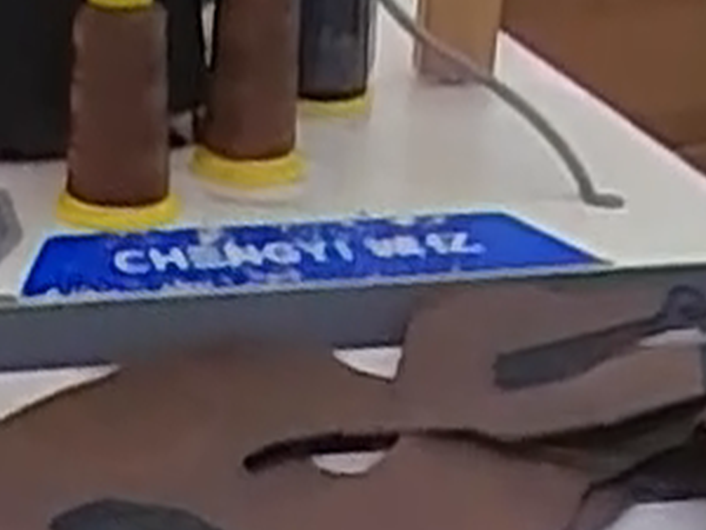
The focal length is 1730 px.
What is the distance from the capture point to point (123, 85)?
0.788 metres

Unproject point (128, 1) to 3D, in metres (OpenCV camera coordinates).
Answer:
(-0.099, -0.116, 0.766)

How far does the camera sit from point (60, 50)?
2.620ft

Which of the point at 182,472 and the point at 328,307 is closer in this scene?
the point at 182,472

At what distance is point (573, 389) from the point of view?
667 millimetres

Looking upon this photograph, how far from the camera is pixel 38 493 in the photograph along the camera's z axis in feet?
1.978

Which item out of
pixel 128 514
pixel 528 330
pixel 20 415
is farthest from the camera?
pixel 528 330

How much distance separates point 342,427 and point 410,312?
0.101 metres

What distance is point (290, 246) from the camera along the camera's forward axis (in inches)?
30.66

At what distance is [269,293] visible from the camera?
2.478 feet

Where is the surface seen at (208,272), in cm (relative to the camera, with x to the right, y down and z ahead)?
(-6.3, 0.3, 75.7)

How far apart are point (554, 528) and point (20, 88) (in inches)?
14.90

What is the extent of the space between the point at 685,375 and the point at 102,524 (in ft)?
0.747

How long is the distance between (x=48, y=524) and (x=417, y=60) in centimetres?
42.4

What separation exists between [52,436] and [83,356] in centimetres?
7.6

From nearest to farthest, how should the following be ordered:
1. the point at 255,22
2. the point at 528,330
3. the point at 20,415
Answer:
1. the point at 20,415
2. the point at 528,330
3. the point at 255,22

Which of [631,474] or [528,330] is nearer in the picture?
[631,474]

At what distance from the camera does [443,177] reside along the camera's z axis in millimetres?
865

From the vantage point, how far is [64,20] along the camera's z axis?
78.0cm

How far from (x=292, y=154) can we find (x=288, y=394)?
21.6 cm

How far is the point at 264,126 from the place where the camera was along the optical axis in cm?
88.0

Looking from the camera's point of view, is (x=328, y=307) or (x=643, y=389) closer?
(x=643, y=389)

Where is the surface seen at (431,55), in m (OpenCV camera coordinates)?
(0.040, -0.110, 0.929)
